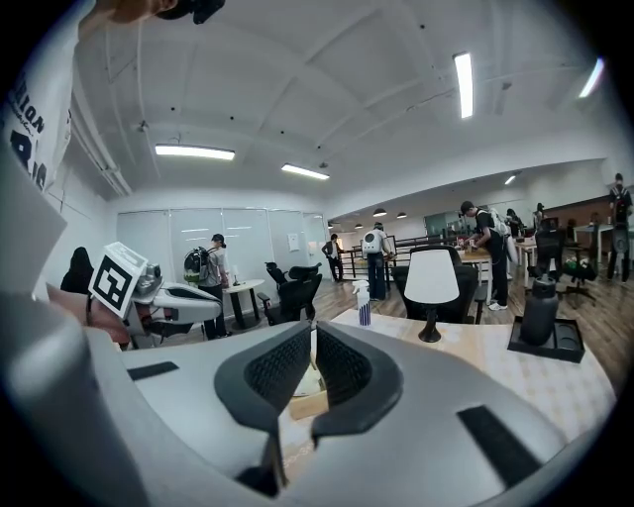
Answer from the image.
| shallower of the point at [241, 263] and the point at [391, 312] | The point at [391, 312]. |
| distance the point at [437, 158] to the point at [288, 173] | 376 cm. |
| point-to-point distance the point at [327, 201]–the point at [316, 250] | 165 cm. |
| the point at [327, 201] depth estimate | 477 cm. |
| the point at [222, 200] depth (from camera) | 296 cm. |
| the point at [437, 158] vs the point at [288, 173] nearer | The point at [437, 158]. |
